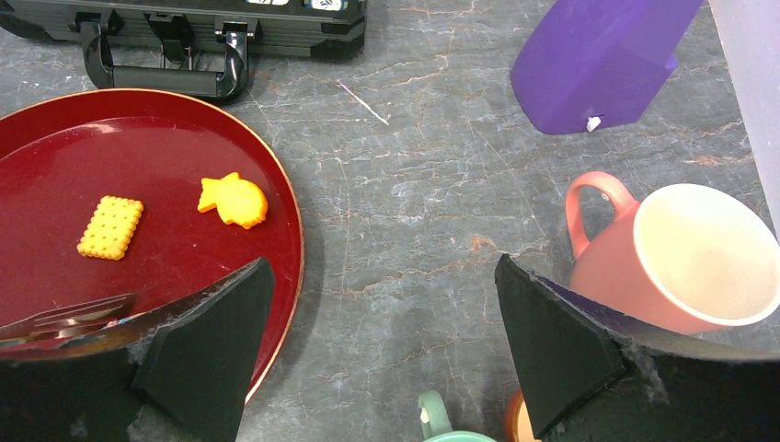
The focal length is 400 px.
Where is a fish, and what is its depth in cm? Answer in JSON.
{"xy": [231, 195], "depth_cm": 29.9}
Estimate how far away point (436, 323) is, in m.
0.292
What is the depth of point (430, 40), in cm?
40.4
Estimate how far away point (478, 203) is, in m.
0.333
